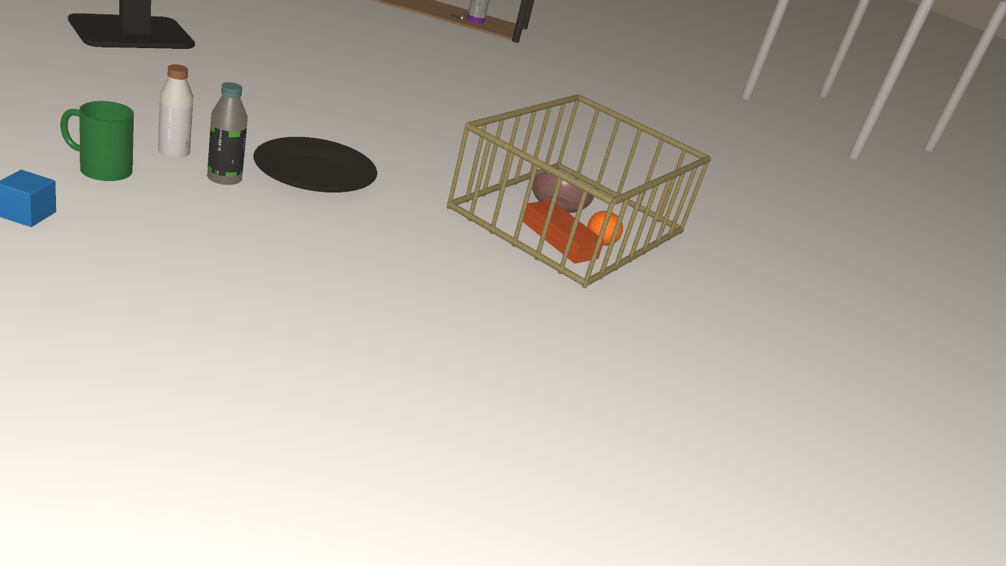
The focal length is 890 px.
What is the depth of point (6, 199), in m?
1.175
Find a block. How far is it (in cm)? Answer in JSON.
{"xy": [27, 197], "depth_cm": 116.7}
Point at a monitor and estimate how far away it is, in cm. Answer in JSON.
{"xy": [131, 28], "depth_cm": 182.5}
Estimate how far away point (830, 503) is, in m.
1.092
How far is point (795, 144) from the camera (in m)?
2.280
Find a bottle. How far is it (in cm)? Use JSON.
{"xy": [227, 136], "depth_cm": 136.8}
